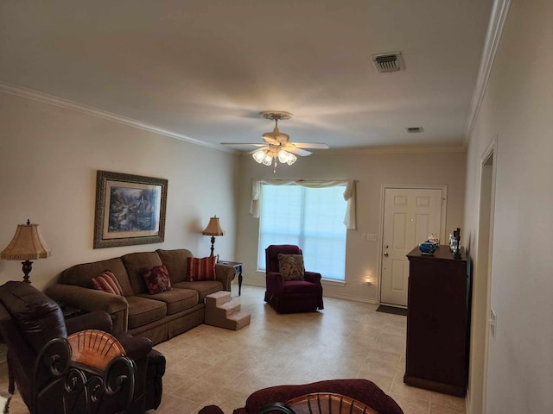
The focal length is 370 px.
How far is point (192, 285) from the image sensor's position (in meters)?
5.05

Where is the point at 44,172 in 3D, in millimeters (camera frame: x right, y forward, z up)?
(-2436, 3859, 358)

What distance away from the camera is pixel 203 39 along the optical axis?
2.37m

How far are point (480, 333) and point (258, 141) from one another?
166 inches

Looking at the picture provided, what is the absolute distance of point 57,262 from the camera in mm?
4023

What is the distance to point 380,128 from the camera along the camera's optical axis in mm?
4777

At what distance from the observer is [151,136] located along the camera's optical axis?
520cm

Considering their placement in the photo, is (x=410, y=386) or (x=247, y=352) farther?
(x=247, y=352)

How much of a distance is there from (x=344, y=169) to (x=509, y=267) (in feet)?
16.7

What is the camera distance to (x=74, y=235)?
4191 mm

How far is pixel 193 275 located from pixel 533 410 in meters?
4.77

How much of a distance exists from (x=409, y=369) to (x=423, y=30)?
2.87 metres

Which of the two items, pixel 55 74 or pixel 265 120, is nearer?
pixel 55 74

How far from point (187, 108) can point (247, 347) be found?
2.76 metres

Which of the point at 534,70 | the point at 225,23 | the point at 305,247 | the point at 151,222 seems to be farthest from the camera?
the point at 305,247

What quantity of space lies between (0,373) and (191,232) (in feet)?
10.5

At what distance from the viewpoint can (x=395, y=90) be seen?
10.5ft

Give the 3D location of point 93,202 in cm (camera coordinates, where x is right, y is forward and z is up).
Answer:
(-218, 439, 6)

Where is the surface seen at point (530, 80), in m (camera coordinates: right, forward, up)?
(0.89, 1.29, 0.44)

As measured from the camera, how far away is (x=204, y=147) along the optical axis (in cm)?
632

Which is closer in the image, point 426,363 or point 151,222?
point 426,363

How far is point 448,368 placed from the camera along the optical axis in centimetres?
329

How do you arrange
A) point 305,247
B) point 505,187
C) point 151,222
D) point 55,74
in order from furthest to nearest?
1. point 305,247
2. point 151,222
3. point 55,74
4. point 505,187
